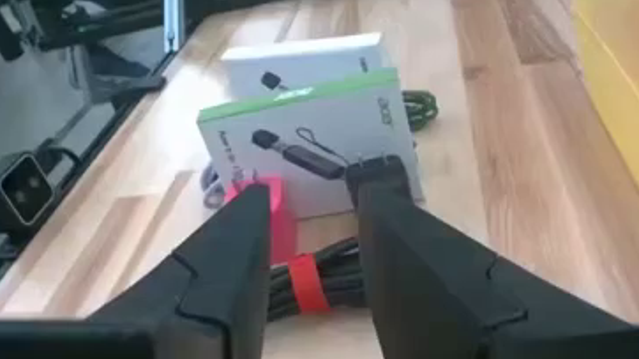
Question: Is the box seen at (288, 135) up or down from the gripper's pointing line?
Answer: down

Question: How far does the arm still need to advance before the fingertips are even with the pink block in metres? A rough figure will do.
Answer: 0.18

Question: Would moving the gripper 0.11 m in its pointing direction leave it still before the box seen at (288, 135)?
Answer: yes

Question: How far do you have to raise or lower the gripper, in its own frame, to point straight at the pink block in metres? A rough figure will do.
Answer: 0.12 down

